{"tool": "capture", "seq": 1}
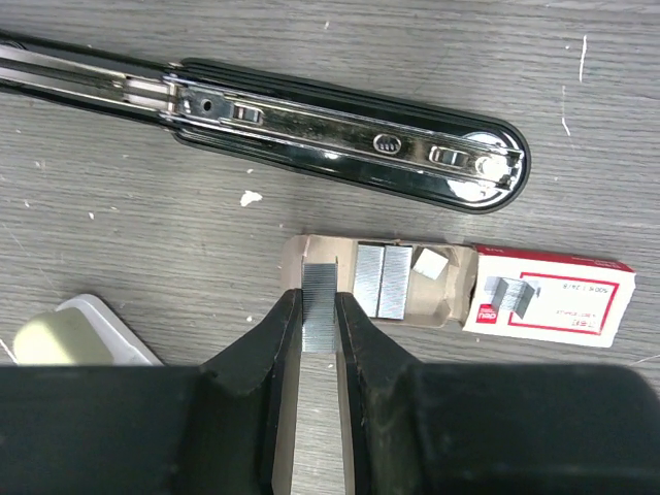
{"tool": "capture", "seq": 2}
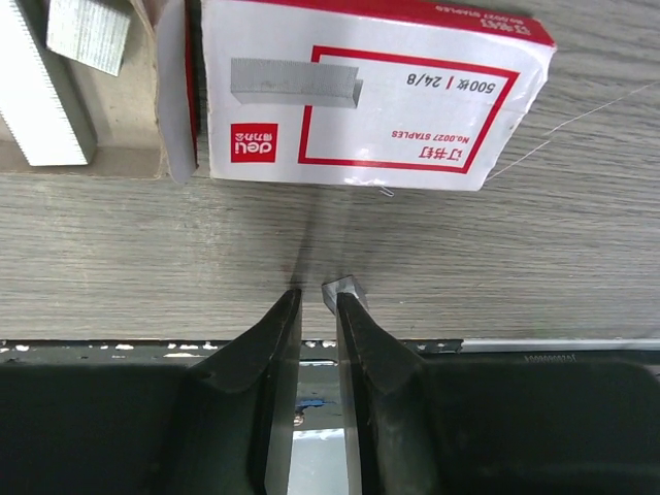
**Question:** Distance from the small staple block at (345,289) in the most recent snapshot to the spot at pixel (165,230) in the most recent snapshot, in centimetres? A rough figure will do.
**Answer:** 7 centimetres

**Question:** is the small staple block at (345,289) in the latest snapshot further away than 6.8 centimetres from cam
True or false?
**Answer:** True

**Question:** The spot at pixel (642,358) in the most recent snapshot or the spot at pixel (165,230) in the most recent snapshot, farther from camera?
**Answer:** The spot at pixel (642,358) in the most recent snapshot

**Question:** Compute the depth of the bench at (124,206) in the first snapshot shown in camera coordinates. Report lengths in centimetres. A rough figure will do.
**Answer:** 20 centimetres

